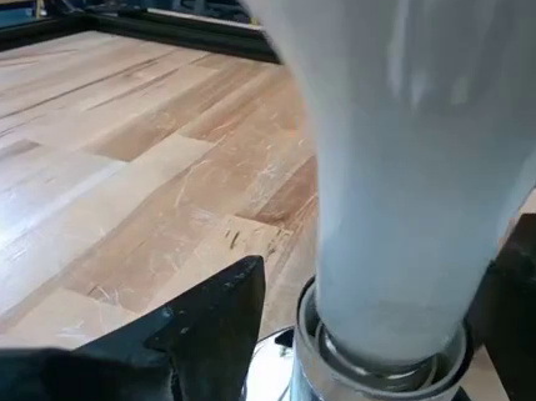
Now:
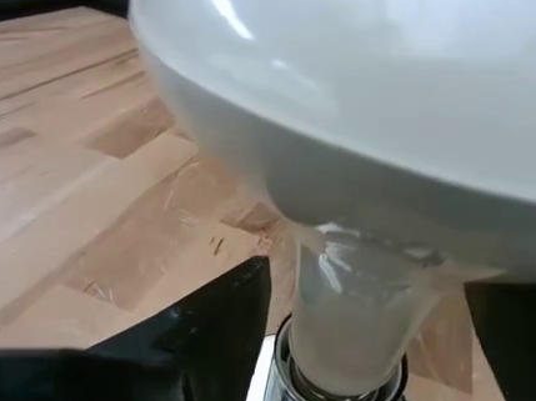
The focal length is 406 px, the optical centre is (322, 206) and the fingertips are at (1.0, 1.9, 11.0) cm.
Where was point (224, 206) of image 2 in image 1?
[239, 200]
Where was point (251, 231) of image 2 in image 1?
[269, 223]
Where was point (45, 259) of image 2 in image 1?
[47, 264]
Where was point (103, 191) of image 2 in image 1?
[109, 194]
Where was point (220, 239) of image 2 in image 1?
[236, 232]
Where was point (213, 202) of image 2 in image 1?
[227, 197]
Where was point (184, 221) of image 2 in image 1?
[196, 217]
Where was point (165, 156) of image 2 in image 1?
[174, 156]
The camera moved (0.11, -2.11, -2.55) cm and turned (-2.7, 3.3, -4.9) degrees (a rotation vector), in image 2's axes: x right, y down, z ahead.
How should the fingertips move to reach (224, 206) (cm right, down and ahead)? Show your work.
In image 1: (239, 200)
Lens distortion: small
With the camera's turn undone = (239, 200) rotated by (2.7, -3.3, 4.9) degrees = (216, 172)
Disparity in y = 172 - 206 = -34 px
Pixels from centre = 172 - 206 = -34 px
Depth = (focal length · move down - pixels from centre · move ahead) / disparity = (406 · (-2.11) - (-34) · (-2.55)) / (-34) = (-856.66 - 86.7) / (-34) = -943.36 / (-34) = 27.7 cm
Right of the camera = (x - centre x) · depth / focal length = (224 - 322) · 27.7 / 406 = -6.7 cm
Down from the camera = (y - centre y) · depth / focal length = (206 - 206) · 27.7 / 406 = 0.0 cm
Offset = (right, down, depth) - fingertips = (-6.7, 0.0, 27.7) - (1.0, 1.9, 11.0) = (-7.7, -1.9, 16.7) cm
If I closed now, would that point be between the fingertips? no
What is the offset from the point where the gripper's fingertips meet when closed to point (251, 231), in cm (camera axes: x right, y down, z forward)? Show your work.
In image 1: (269, 223)
Lens distortion: small
With the camera's turn undone = (269, 223) rotated by (2.7, -3.3, 4.9) degrees = (245, 198)
Disparity in y = 198 - 231 = -33 px
Pixels from centre = 198 - 206 = -8 px
Depth = (focal length · move down - pixels from centre · move ahead) / disparity = (406 · (-2.11) - (-8) · (-2.55)) / (-33) = (-856.66 - 20.4) / (-33) = -877.06 / (-33) = 26.6 cm
Right of the camera = (x - centre x) · depth / focal length = (251 - 322) · 26.6 / 406 = -4.7 cm
Down from the camera = (y - centre y) · depth / focal length = (231 - 206) · 26.6 / 406 = 1.6 cm
Offset = (right, down, depth) - fingertips = (-4.7, 1.6, 26.6) - (1.0, 1.9, 11.0) = (-5.7, -0.3, 15.6) cm
If I closed now, would that point be between the fingertips? no
